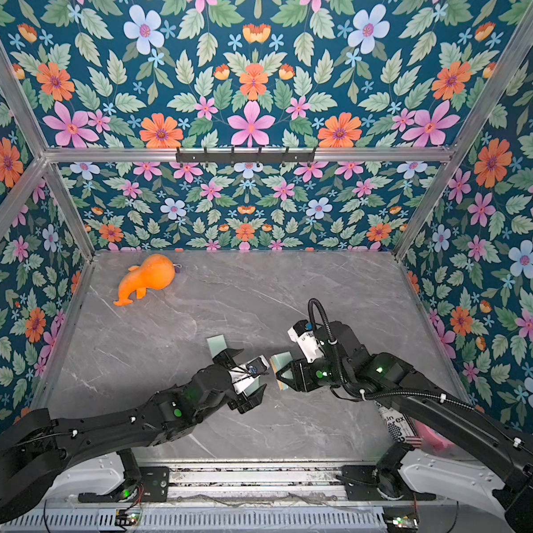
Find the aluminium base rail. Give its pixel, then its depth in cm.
(283, 484), 76.4 cm
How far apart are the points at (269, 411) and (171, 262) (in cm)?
56.5
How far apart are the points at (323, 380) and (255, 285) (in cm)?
51.3
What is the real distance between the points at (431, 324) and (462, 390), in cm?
22.3
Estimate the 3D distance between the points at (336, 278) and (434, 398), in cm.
69.4
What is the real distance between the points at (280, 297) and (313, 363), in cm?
42.3
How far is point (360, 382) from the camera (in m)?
0.565
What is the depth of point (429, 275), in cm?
110.6
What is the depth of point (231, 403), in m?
0.724
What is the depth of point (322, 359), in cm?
68.2
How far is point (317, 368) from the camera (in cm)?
67.6
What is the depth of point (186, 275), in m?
1.162
